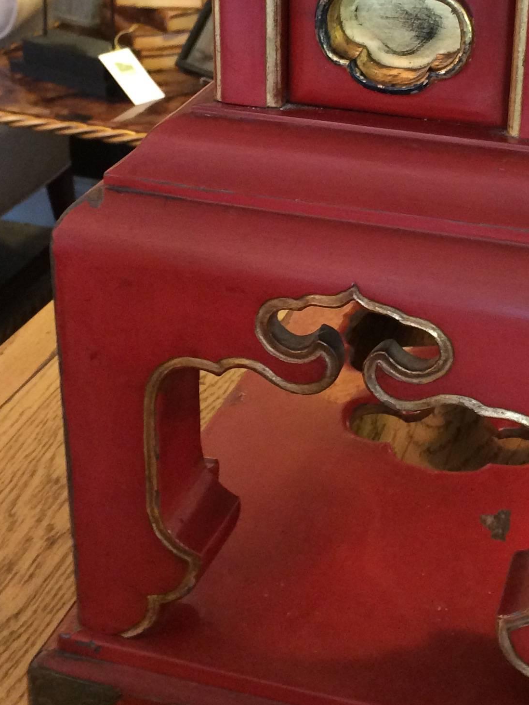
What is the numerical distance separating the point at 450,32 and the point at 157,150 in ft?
0.47

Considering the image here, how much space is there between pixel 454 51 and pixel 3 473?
461 mm

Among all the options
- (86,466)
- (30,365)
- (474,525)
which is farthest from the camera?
(30,365)

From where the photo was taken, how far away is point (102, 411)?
0.57 metres

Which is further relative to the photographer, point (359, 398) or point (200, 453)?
point (359, 398)

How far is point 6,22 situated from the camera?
1802 millimetres

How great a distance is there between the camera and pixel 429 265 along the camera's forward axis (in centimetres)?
49

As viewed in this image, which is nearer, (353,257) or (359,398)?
(353,257)

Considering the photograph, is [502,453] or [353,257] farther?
[502,453]

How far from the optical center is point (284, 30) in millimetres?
515

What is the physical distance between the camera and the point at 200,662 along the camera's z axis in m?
0.62

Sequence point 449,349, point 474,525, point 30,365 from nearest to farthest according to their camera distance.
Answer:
point 449,349 < point 474,525 < point 30,365

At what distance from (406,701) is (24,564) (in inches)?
10.3

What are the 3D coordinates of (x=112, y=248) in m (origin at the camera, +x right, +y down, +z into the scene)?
(-0.07, -0.05, 0.53)

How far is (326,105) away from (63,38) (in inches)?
50.4

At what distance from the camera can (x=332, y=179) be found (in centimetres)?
51

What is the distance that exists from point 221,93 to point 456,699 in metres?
0.31

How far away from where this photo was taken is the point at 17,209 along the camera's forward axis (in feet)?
8.98

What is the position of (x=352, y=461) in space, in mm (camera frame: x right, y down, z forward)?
(57, 69, 775)

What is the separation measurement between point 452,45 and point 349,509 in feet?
1.08

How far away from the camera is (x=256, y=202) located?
516mm

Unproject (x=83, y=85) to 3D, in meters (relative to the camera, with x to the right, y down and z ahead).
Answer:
(-0.26, -0.38, 1.69)

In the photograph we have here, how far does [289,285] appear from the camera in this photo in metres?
0.50
